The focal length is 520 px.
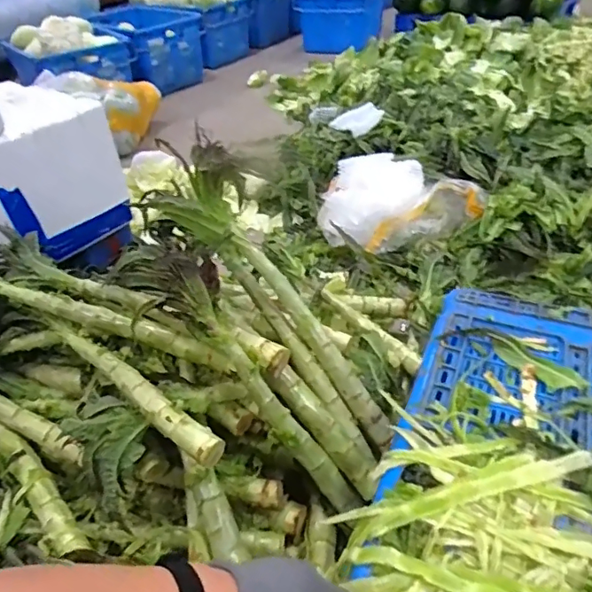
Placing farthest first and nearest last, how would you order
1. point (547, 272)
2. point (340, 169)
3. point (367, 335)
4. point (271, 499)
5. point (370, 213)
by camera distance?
1. point (340, 169)
2. point (370, 213)
3. point (547, 272)
4. point (367, 335)
5. point (271, 499)

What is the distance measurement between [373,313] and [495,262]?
0.421 meters

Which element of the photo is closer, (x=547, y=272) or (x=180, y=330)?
(x=180, y=330)

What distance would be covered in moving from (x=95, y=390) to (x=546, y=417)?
2.401 feet

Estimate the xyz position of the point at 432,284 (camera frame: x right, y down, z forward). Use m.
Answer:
(0.315, -0.028, 1.208)

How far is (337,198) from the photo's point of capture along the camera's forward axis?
159.1 cm

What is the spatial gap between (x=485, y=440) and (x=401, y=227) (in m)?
1.013

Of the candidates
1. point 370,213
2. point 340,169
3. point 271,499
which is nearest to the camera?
point 271,499

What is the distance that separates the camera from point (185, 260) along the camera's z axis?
2.551 feet

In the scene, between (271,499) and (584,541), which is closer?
(584,541)

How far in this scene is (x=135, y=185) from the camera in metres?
2.076

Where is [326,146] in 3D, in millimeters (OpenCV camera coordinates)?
(110, -539, 1885)

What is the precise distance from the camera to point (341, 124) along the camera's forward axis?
1.898m

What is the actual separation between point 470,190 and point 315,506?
1000mm

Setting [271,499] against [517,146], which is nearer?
[271,499]

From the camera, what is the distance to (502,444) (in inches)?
24.10

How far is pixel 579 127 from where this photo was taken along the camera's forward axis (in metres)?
1.630

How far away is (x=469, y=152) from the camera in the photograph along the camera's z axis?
63.27 inches

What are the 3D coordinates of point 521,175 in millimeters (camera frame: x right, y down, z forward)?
(636, -339, 1471)

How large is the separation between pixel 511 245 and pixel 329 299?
0.559 metres

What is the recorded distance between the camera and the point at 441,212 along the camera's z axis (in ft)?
5.040

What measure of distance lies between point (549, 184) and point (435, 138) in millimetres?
421

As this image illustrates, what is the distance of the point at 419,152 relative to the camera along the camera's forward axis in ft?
5.621
